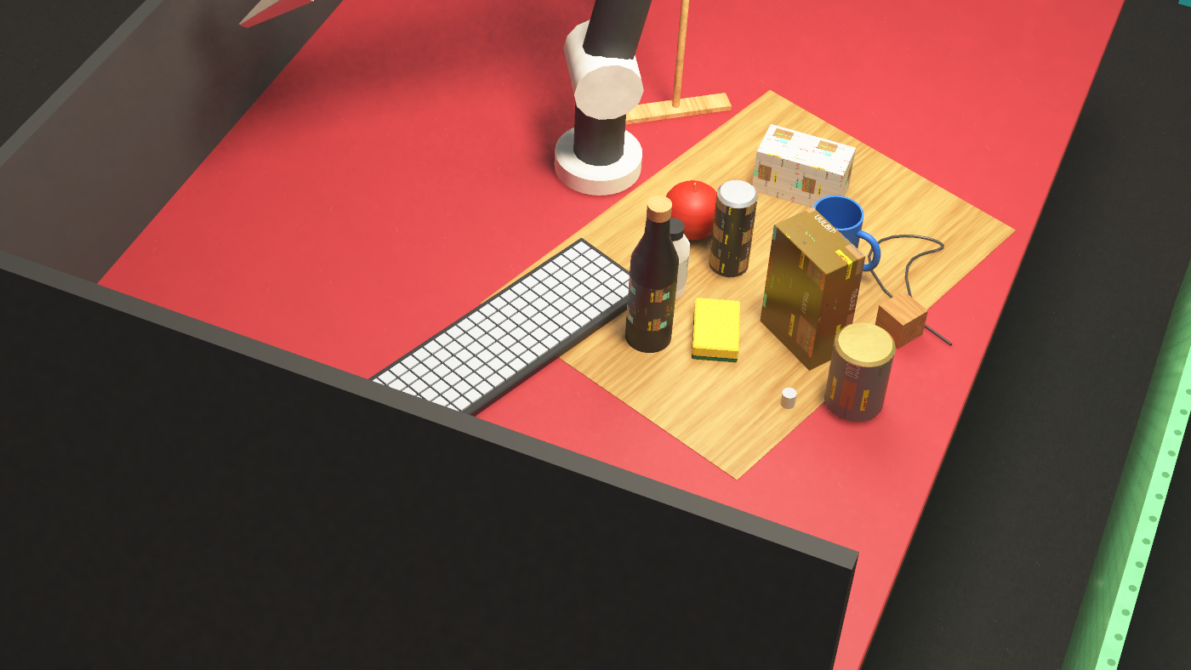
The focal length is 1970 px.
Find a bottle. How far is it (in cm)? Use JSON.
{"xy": [652, 281], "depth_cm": 242.4}
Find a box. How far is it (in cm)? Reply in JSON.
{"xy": [801, 167], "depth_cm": 267.5}
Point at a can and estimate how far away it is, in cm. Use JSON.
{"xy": [859, 371], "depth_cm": 237.8}
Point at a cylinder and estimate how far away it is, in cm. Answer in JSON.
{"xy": [788, 398], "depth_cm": 244.6}
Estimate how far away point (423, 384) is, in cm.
244.1
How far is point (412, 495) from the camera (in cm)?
177.5
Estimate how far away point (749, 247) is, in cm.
259.2
